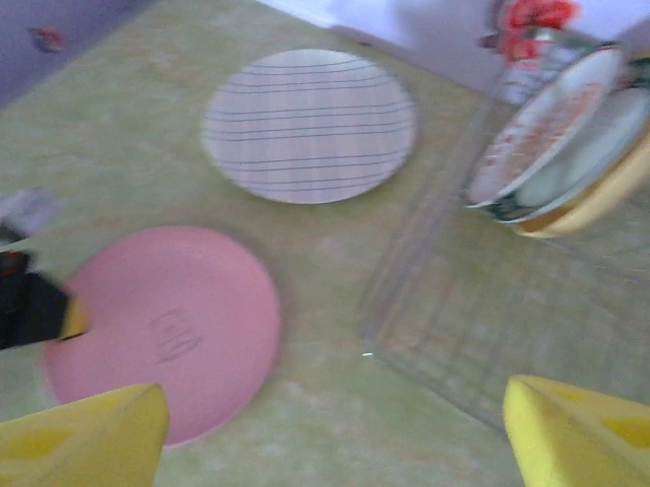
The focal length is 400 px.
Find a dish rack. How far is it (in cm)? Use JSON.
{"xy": [472, 304], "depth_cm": 39.5}
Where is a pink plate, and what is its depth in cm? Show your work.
Pixel: (181, 303)
Edges: (71, 290), (269, 369)
Span in the image = √((269 - 71)² + (369 - 290)²) = 213 px
Physical span ≈ 20.2 cm
Distance from the camera = focal length · physical span / span in the image = 400 · 20.2 / 213 = 37.9 cm
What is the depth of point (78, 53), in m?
0.57
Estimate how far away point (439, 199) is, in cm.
45.3
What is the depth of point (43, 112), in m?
0.52
